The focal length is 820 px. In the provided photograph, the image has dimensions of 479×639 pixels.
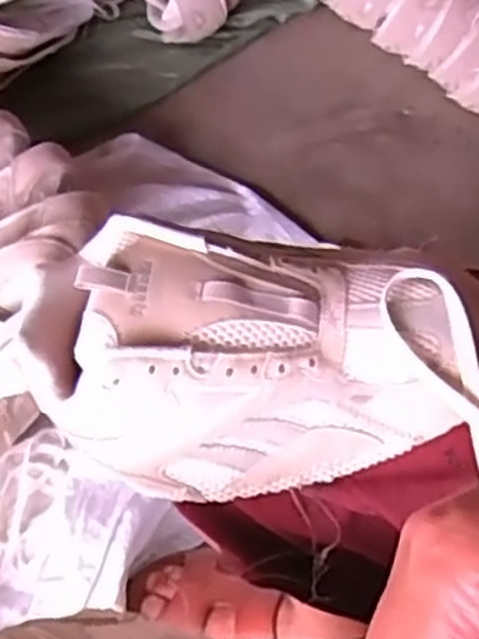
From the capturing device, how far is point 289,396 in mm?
400

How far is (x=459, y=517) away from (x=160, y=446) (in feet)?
0.611

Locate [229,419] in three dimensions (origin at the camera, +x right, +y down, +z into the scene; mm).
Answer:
(-5, 47, 401)

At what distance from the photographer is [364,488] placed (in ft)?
1.352

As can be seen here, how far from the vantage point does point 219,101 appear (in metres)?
1.120

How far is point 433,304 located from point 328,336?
5.2 cm

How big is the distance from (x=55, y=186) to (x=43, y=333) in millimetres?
480

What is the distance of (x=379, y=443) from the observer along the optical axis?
41.0 cm

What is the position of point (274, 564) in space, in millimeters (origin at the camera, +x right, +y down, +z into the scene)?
(18, 129, 457)

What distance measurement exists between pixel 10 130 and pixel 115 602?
50.2 centimetres

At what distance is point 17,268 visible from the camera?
0.776 meters

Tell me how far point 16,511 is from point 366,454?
20.65 inches

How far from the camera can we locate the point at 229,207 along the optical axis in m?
1.031

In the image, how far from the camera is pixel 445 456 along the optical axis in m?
0.414

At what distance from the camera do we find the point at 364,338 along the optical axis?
0.398 meters

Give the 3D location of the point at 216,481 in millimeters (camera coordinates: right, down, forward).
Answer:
(-12, 79, 422)

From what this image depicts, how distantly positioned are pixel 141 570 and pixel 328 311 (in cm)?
47.5

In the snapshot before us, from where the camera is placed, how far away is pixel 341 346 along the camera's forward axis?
0.401 meters
